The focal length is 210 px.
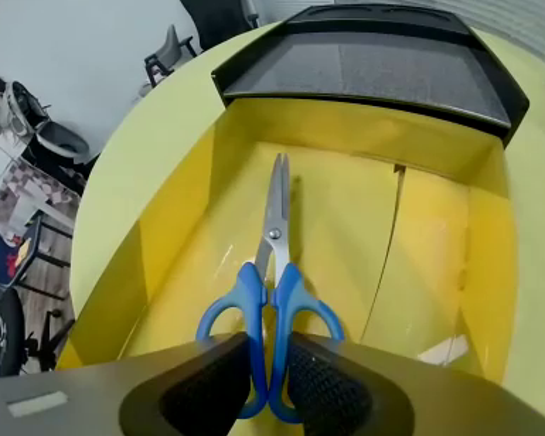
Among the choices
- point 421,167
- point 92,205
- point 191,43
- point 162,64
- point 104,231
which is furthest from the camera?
point 191,43

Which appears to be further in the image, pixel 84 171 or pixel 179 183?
pixel 84 171

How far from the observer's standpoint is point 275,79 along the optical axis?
14.5cm

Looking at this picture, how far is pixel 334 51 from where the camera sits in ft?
0.499

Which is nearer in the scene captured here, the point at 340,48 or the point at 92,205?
the point at 340,48

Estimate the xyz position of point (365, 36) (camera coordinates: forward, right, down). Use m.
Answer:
(0.158, 0.088, -0.172)

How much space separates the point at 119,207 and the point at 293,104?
0.782 ft

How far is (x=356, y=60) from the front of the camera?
0.142 meters

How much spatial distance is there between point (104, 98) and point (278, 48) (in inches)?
96.11

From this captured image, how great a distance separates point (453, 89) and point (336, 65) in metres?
0.089

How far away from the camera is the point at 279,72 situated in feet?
0.486

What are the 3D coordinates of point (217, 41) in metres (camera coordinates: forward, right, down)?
(1.562, -0.485, -1.564)

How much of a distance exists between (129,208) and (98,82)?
2332 mm

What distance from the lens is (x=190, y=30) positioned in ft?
5.003

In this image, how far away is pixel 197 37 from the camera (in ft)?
5.167

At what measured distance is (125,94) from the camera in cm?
170.6

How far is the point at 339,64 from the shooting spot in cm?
14.3

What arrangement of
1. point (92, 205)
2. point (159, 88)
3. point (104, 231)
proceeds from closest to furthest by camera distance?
1. point (104, 231)
2. point (92, 205)
3. point (159, 88)

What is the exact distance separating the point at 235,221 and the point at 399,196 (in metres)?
0.126

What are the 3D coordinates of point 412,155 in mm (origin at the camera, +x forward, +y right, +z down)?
(142, 105, -48)

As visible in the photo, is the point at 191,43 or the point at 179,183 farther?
the point at 191,43

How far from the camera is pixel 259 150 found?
7.08 inches

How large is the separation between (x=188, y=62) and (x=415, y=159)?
607 millimetres
